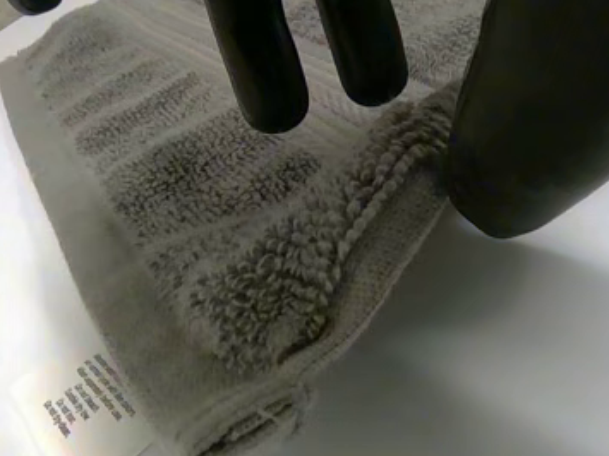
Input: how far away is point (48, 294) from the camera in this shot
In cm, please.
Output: It's roughly 19.5 centimetres from the lens.
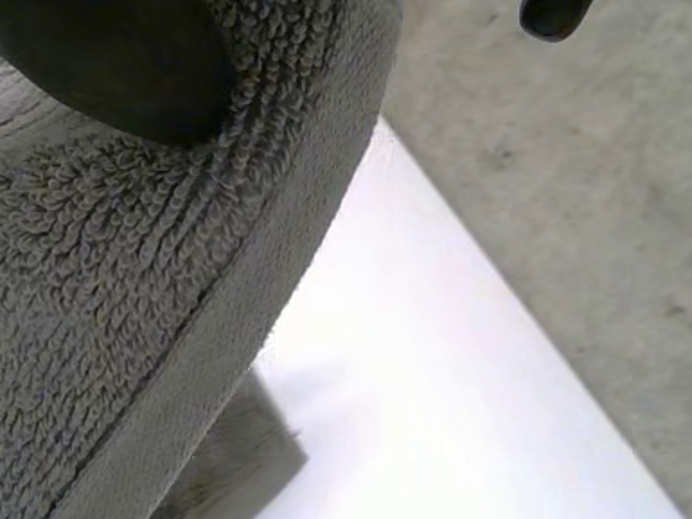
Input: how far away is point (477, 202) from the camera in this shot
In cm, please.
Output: It's roughly 72.2 centimetres from the lens.
